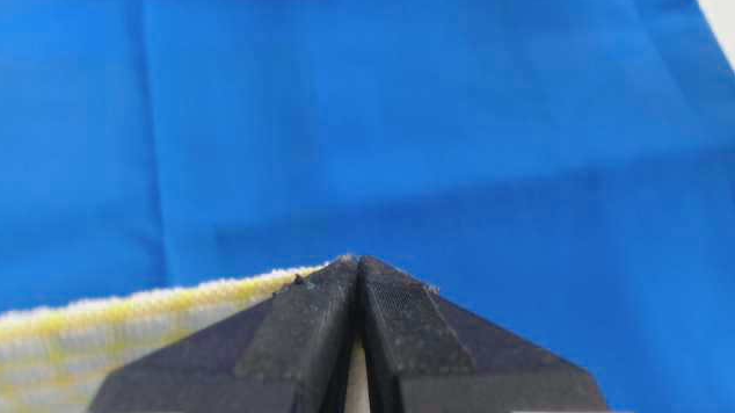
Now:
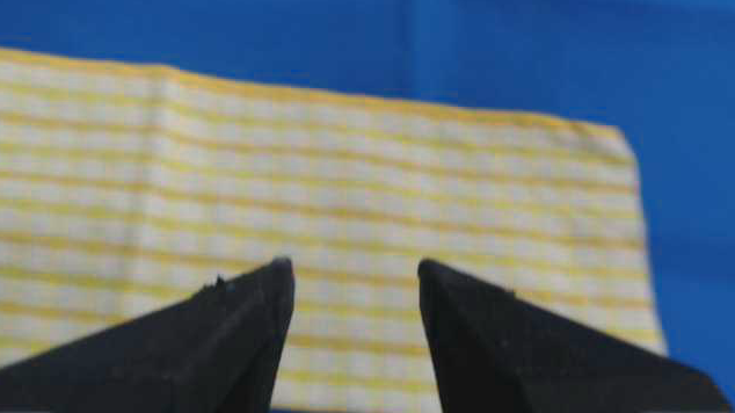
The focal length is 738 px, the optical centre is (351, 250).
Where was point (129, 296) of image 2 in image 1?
out of view
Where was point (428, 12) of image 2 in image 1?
[173, 256]
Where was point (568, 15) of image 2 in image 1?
[322, 215]
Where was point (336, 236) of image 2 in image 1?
out of view
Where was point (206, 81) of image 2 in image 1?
out of view
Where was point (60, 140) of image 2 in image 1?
out of view
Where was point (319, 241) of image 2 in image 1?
out of view
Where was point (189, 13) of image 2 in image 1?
out of view
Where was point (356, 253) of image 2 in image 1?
out of view
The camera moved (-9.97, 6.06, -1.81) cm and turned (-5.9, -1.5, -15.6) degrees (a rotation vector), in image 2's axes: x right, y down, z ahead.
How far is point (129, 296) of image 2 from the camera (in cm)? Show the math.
Match in image 1: out of view, so can't triangulate
Estimated depth ≈ 27.5 cm
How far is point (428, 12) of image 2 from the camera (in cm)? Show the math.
Match in image 1: (173, 256)
Lens distortion: small
Corrected for the turn = (173, 256) rotated by (5.9, 1.5, 15.6) degrees = (207, 135)
Parallax in x = 207 − 428 = -221 px
Pixels from centre = 207 − 351 = -144 px
Depth = (focal length × move right − pixels from centre × move ahead) / parallax = (738 × (-9.97) − (-144) × (-1.81)) / (-221) = (-7357.86 − 260.64) / (-221) = -7618.5 / (-221) = 34.5 cm
